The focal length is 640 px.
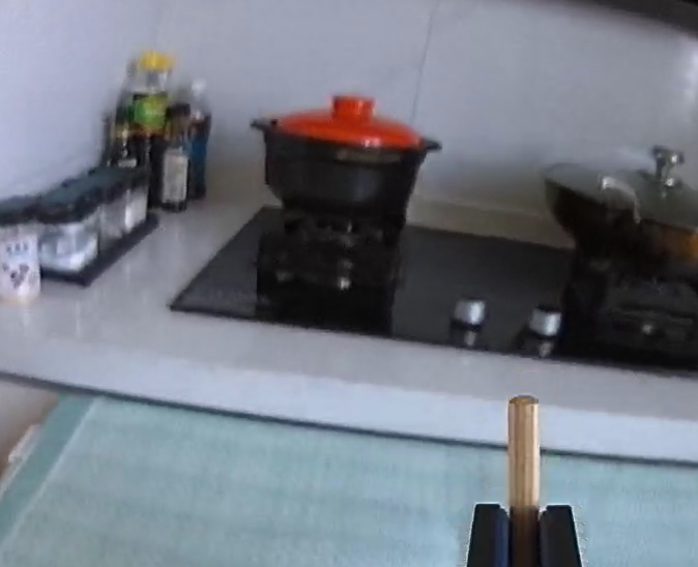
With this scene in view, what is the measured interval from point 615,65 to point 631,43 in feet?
0.16

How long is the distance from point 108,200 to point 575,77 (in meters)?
0.76

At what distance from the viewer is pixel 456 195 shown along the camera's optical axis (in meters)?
1.11

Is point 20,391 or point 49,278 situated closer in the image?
point 20,391

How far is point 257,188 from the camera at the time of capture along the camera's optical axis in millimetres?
1142

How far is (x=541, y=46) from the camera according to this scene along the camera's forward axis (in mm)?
1001

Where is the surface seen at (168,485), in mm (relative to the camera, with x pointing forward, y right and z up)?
(517, -161, -165)

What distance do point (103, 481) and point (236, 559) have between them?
0.489 feet

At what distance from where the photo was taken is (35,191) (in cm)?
79.1

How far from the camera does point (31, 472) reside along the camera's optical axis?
1.677 ft

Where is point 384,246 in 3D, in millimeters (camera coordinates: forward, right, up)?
(823, 45, 47)

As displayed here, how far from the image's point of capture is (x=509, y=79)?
1027 mm

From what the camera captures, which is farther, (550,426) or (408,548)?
(550,426)

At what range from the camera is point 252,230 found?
0.95 m

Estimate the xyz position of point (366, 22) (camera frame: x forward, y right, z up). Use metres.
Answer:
(1.026, 0.009, 0.441)

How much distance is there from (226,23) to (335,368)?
28.39 inches

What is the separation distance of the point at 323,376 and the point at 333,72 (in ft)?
2.11

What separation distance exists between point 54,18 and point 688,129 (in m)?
1.03

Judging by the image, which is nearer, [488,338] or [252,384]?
[252,384]

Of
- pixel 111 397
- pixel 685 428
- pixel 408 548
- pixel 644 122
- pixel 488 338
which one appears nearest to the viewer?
pixel 408 548

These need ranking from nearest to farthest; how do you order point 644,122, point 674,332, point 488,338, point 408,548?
point 408,548 → point 488,338 → point 674,332 → point 644,122

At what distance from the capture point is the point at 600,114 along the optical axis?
102.4 cm

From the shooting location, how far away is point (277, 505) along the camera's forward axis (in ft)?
1.66
